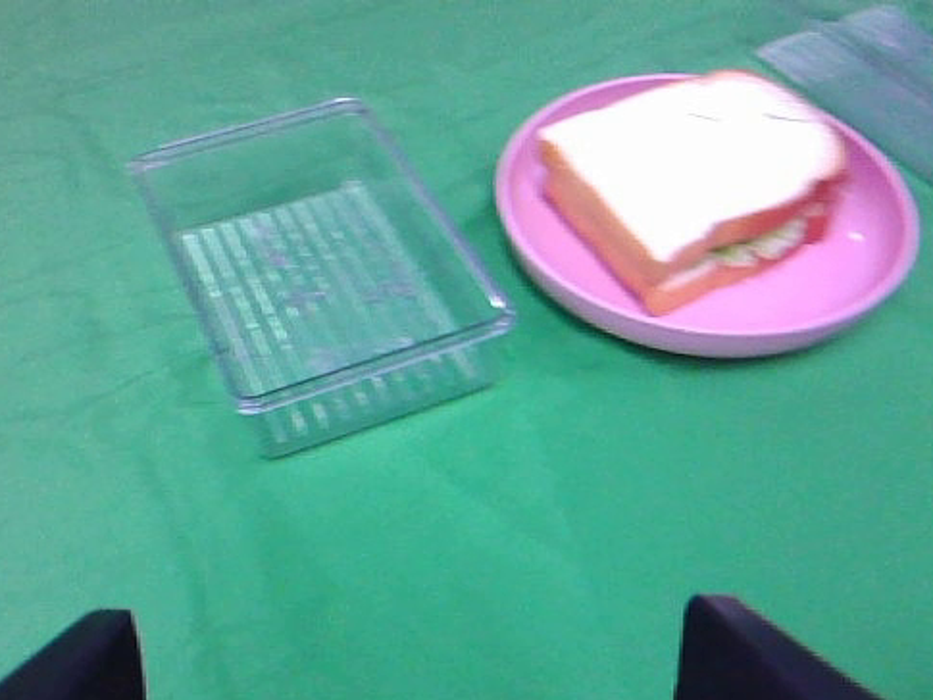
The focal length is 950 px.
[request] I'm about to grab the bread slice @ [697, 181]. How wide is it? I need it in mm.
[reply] 140 millimeters.
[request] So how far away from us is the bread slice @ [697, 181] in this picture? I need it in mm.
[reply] 480 millimeters.
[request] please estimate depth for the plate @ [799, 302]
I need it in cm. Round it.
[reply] 48 centimeters.
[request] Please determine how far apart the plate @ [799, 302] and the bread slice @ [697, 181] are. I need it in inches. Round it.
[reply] 3 inches.
